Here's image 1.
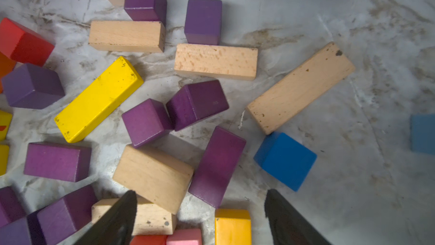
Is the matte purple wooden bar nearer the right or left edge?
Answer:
left
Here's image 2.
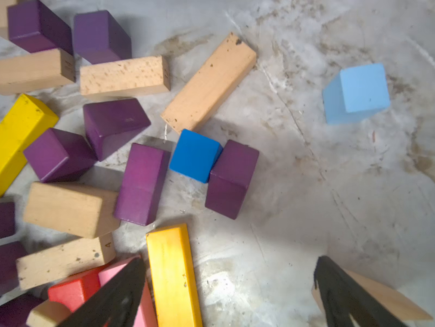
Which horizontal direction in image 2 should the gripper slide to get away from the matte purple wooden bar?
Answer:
right
